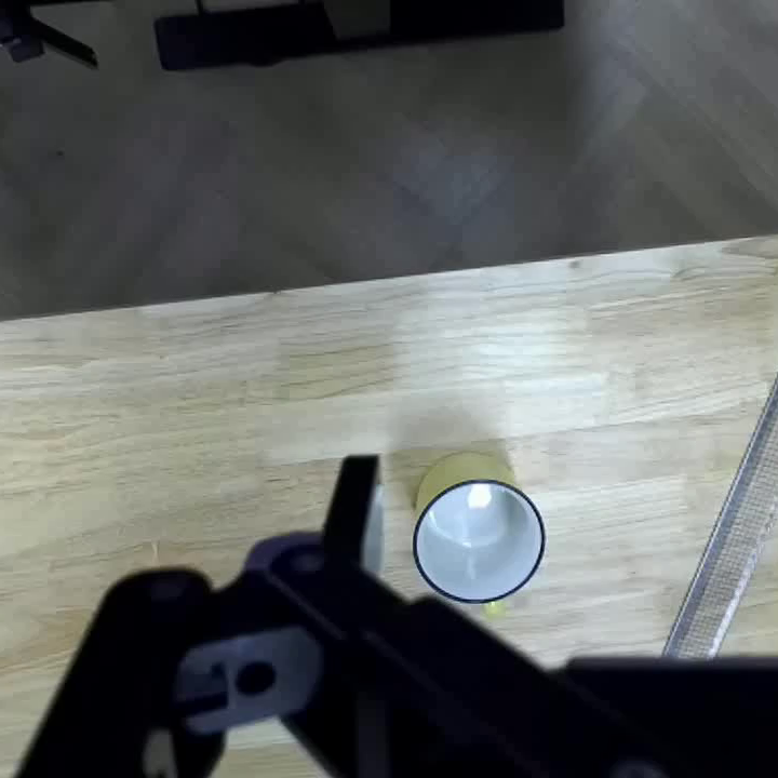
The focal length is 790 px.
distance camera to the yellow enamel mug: 655 millimetres
